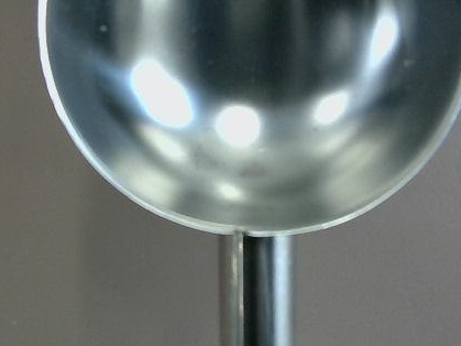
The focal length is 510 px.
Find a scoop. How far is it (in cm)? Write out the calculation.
Pixel: (258, 41)
Edges: (75, 141), (440, 141)
Size in pixels = 440 - 75 = 365 px
Actual size ~ 9.3 cm
Depth = focal length * actual size / size in pixels = 510 * 9.3 / 365 = 13.0 cm
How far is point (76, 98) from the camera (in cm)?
12.5
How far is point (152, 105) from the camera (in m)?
0.132
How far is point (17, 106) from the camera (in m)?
0.250
